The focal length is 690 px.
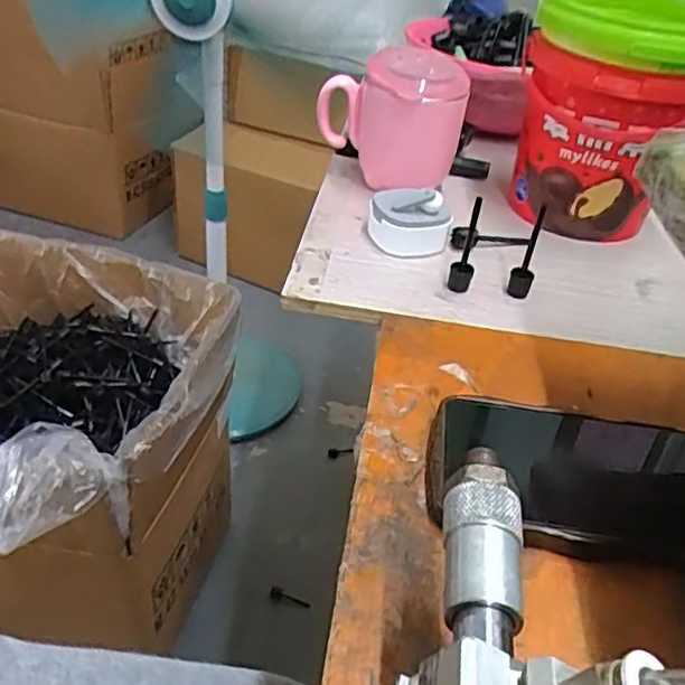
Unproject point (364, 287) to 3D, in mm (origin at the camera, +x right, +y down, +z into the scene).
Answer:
(14, -36, 442)

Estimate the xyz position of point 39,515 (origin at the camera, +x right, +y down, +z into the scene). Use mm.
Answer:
(-265, 151, 600)

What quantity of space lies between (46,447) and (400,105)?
0.430 meters

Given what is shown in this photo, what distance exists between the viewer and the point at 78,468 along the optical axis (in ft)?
2.040

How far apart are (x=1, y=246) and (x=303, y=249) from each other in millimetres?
663

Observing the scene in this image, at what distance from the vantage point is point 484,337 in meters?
0.402

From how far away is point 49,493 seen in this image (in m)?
0.604

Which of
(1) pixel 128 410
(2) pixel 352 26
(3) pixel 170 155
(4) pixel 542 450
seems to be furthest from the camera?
(3) pixel 170 155

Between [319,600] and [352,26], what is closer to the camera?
[319,600]

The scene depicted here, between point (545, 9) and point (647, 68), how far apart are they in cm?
8.2

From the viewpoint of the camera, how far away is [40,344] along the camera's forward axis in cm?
88.4

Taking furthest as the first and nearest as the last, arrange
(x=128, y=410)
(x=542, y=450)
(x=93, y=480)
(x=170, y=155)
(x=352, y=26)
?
(x=170, y=155) > (x=352, y=26) > (x=128, y=410) > (x=93, y=480) > (x=542, y=450)

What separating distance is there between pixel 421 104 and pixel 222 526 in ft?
2.543

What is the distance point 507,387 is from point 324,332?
1.135m

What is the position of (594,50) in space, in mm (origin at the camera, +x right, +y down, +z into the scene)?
(163, -188, 442)

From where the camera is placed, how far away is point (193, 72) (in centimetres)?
102.7

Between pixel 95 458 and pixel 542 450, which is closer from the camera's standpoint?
pixel 542 450

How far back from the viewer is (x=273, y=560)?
3.556 ft

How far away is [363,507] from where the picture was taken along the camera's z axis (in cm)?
29.6

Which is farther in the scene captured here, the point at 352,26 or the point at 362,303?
the point at 352,26

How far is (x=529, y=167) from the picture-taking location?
509 mm

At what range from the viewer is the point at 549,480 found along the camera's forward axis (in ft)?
1.325

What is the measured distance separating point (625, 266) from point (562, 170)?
8.3cm
